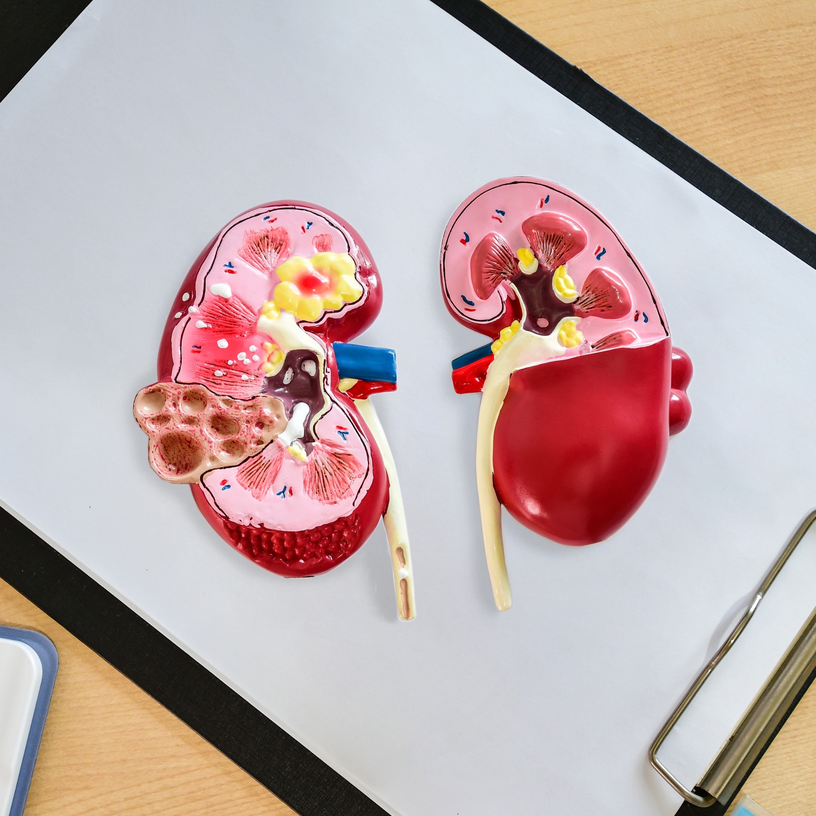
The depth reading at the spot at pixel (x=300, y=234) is 0.304 m.
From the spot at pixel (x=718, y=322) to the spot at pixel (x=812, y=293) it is 0.035 m.
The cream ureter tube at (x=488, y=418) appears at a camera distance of 0.309 m.
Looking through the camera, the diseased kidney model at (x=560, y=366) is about 0.298 m away.
